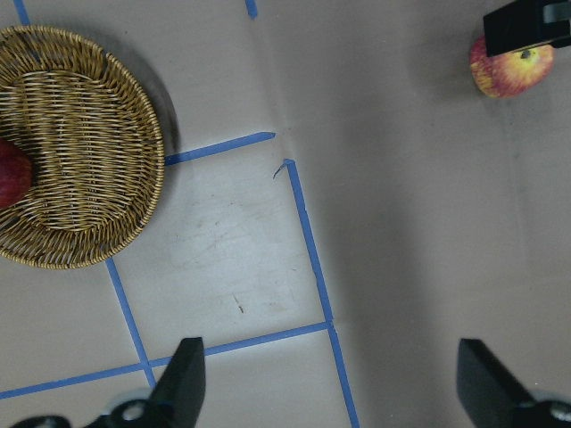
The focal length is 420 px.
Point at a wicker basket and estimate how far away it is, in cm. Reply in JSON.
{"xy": [76, 111], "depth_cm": 45.1}
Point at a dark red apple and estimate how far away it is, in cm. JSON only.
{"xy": [14, 162], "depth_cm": 42.8}
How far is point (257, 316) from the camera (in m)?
0.504
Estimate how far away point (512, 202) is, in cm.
46.7
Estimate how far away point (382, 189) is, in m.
0.467
